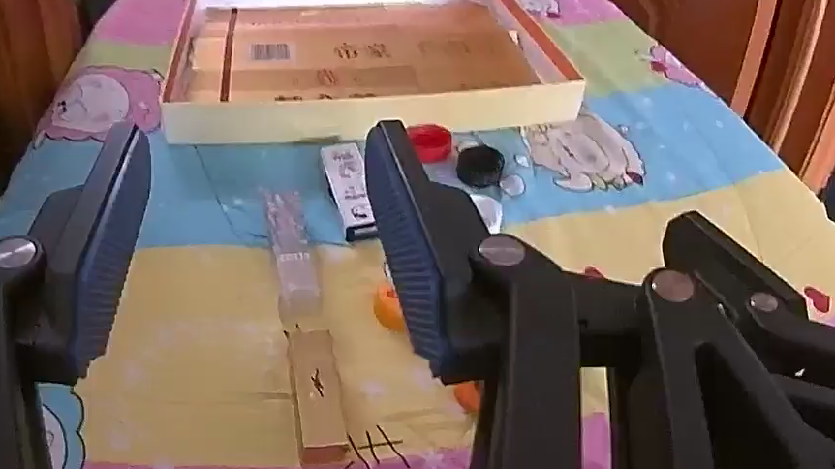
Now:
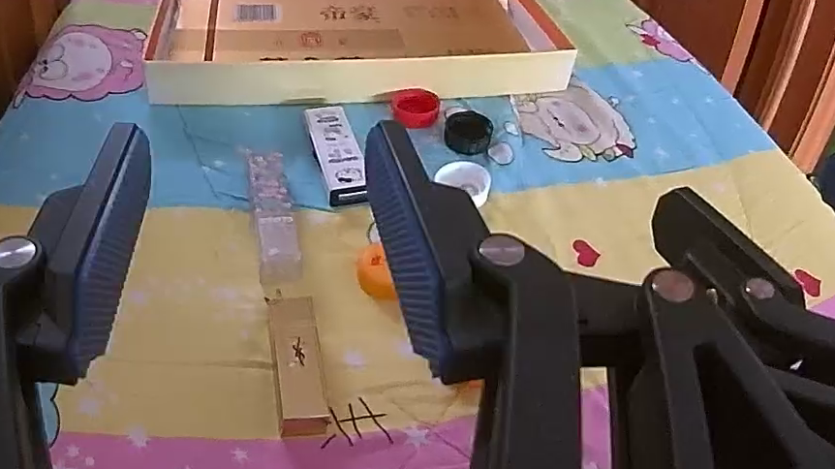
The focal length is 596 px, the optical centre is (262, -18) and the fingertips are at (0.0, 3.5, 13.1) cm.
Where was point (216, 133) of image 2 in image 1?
[234, 173]
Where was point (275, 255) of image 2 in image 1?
[294, 291]
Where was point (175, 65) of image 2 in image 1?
[192, 106]
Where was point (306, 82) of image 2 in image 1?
[321, 120]
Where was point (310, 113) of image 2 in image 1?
[326, 151]
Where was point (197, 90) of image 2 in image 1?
[213, 130]
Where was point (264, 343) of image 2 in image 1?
[284, 375]
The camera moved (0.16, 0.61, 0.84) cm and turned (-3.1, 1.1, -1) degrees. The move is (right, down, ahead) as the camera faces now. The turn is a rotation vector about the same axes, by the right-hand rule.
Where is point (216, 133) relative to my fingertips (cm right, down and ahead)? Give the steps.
In image 1: (234, 173)
Lens distortion: small
With the camera's turn undone = (234, 173) rotated by (3.1, -1.1, 1) degrees = (220, 138)
Shift in y = 138 - 133 = 5 px, too small to triangulate
Estimated depth: about 35.8 cm
Right of the camera: about -2.8 cm
Down from the camera: about 9.3 cm
From the fingertips = (right, down, depth) - fingertips = (-2.8, 9.3, 35.8) - (0.0, 3.5, 13.1) = (-2.8, 5.8, 22.7) cm
Would the fingertips close on that exact spot? no
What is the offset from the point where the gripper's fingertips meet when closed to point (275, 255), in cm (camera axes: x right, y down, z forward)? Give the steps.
In image 1: (294, 291)
Lens distortion: too large to triangulate
Estimated depth: about 24.8 cm
Right of the camera: about 0.6 cm
Down from the camera: about 12.3 cm
From the fingertips = (right, down, depth) - fingertips = (0.6, 12.3, 24.8) - (0.0, 3.5, 13.1) = (0.6, 8.8, 11.7) cm
Would the fingertips close on that exact spot? no
